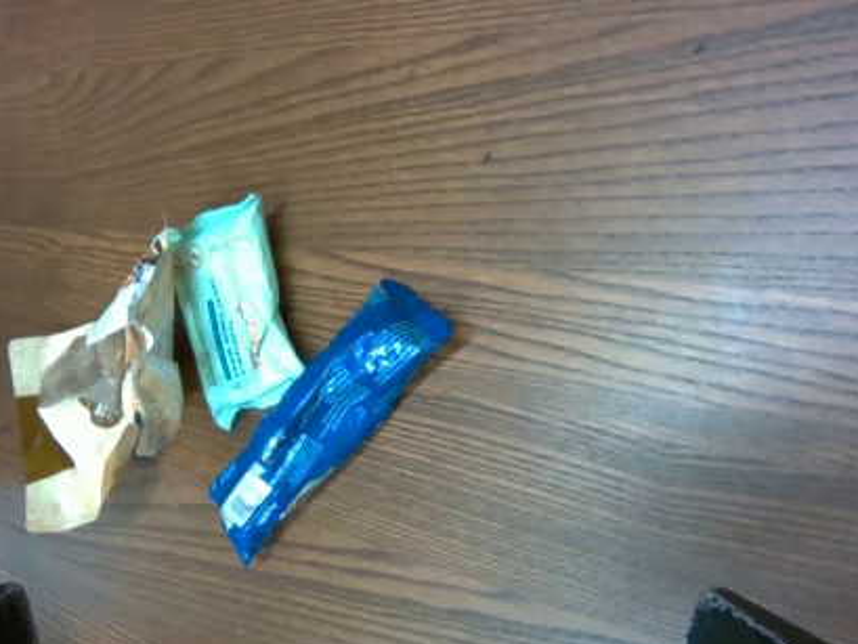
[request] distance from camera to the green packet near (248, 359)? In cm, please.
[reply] I'd estimate 40.1 centimeters.
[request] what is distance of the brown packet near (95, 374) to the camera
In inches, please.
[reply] Estimated at 16.4 inches.
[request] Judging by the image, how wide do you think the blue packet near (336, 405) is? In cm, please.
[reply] About 4.7 centimeters, judging by the image.
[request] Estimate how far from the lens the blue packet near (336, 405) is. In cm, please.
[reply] 35.4 centimeters or so.
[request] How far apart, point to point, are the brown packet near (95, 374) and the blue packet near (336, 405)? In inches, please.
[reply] I get 6.4 inches.
